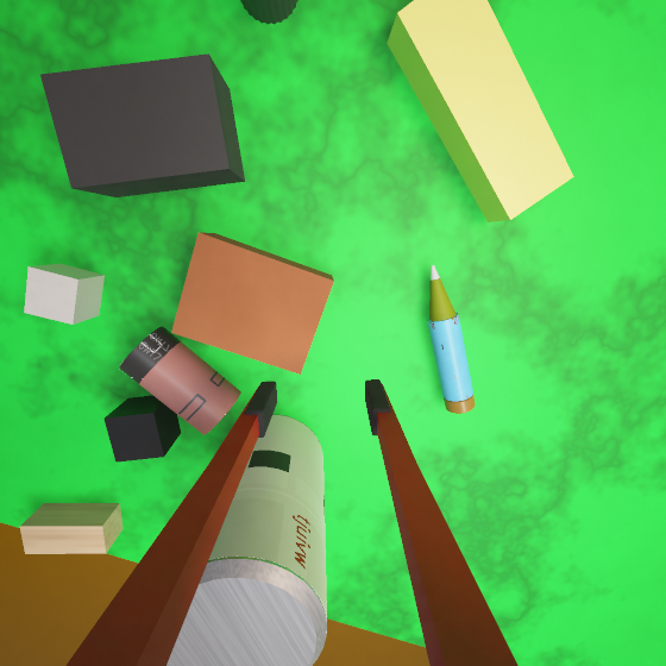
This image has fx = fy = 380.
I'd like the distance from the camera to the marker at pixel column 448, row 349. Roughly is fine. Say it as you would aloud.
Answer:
Nine inches
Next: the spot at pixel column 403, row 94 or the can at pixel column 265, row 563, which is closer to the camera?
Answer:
The can at pixel column 265, row 563
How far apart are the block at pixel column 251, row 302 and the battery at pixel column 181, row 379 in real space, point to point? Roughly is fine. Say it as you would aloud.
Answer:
Two inches
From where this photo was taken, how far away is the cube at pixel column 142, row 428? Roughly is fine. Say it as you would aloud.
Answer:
Nine inches
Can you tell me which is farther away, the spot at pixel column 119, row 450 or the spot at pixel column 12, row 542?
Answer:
The spot at pixel column 12, row 542
